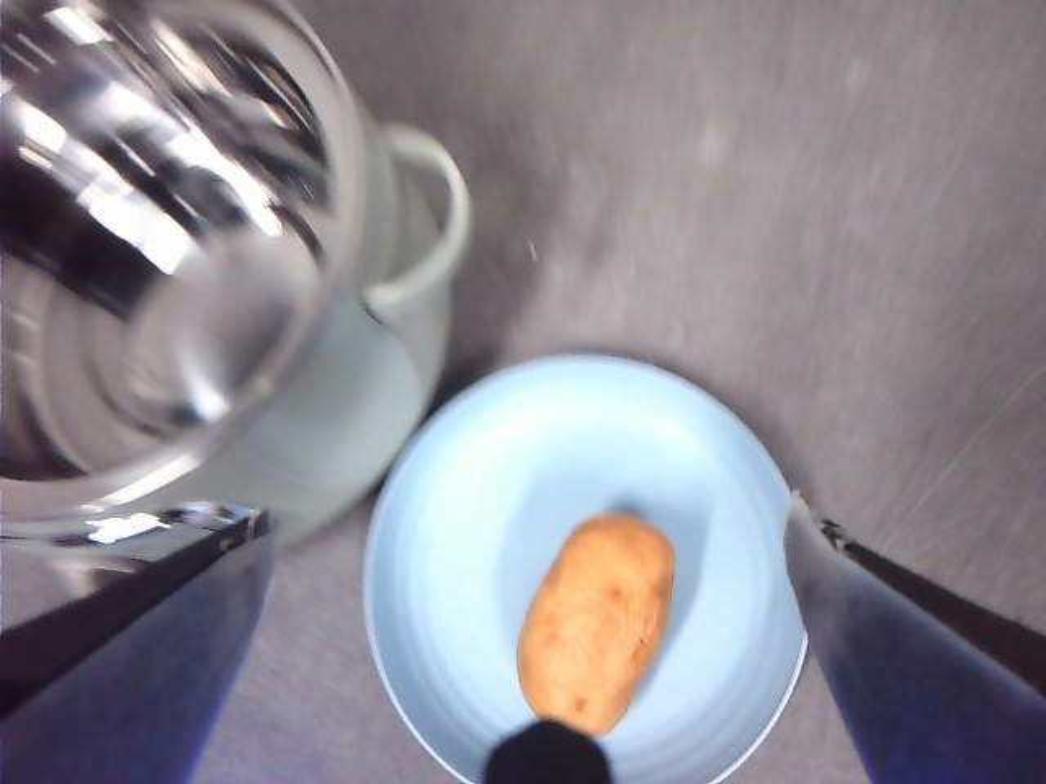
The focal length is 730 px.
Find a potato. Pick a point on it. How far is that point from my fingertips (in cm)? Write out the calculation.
Where the fingertips would meet: at (535, 531), depth ≈ 13.4 cm
Potato: at (597, 621), depth ≈ 29.5 cm
Forward = object depth − fingertip depth = 29.5 − 13.4 = 16.1 cm
Right of the fingertips ≈ 2.5 cm
Down from the fingertips ≈ 6.7 cm
Total distance = √(forward² + right² + down²) = √(16.1² + 2.5² + 6.7²) = 17.6 cm
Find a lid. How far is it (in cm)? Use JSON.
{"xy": [149, 263], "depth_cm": 39.8}
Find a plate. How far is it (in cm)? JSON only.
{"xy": [492, 492], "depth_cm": 37.0}
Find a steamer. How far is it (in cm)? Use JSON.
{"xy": [368, 410], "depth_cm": 31.6}
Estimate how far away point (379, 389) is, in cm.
31.5
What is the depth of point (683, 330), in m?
0.387
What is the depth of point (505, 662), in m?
0.344
